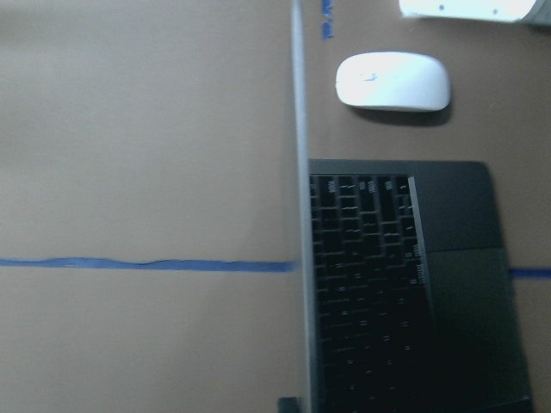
Q: How wide do my fingers need to spread to hold the mouse @ [380, 81]?
A: 5.8 centimetres.
Q: How far is the mouse @ [380, 81] from me, looking through this camera?
A: 38.3 centimetres.
Q: What's the spatial distance between the keyboard @ [374, 326] and the mouse @ [380, 81]?
A: 22.7 centimetres.
Q: How long do you think the mouse @ [380, 81] is?
A: 11.4 centimetres.
